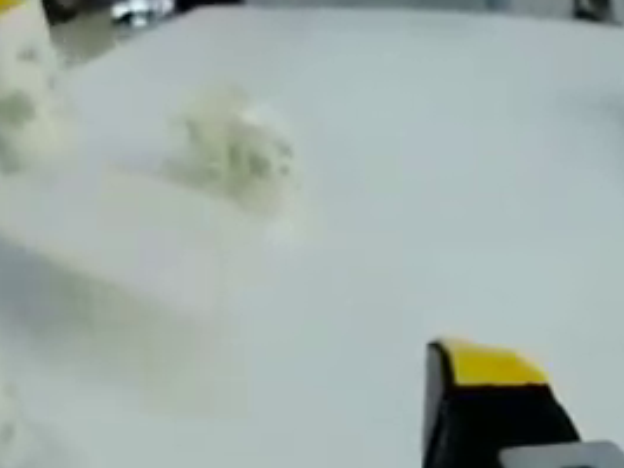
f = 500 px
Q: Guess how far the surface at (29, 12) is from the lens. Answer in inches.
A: 7.4 in
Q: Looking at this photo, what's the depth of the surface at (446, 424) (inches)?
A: 3.7 in
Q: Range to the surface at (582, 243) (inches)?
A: 14.9 in
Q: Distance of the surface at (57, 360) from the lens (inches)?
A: 11.5 in
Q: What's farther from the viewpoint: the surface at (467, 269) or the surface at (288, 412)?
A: the surface at (467, 269)
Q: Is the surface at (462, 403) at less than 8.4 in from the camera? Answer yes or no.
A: yes
